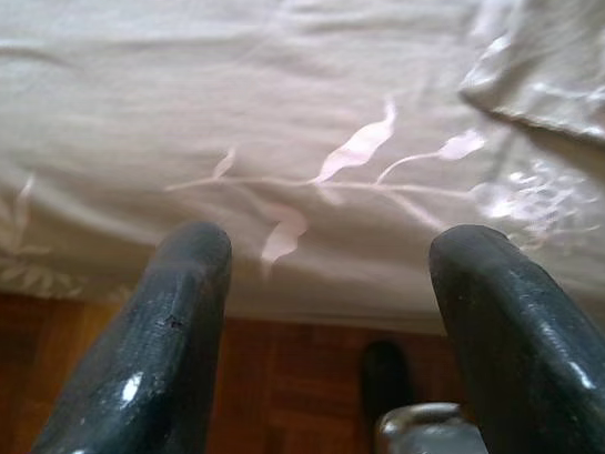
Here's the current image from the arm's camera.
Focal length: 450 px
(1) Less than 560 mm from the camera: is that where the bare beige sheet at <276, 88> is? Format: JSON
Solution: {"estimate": true}
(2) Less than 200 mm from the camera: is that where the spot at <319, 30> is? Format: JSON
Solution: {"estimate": false}
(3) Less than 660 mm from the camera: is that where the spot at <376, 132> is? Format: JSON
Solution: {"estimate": true}
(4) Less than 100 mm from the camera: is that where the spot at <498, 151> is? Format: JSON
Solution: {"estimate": false}
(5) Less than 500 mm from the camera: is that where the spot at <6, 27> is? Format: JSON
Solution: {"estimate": true}
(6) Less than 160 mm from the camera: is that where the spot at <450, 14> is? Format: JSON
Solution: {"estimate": false}
